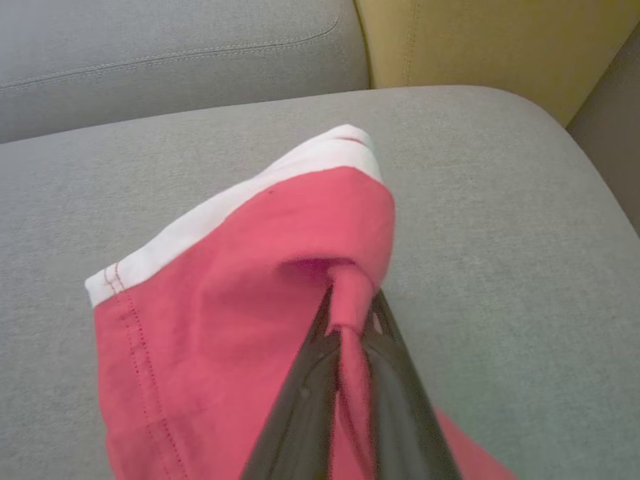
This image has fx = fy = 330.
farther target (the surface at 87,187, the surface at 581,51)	surface at 581,51
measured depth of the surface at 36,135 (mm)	478
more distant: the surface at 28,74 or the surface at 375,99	surface at 28,74
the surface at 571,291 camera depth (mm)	196
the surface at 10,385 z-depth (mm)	190
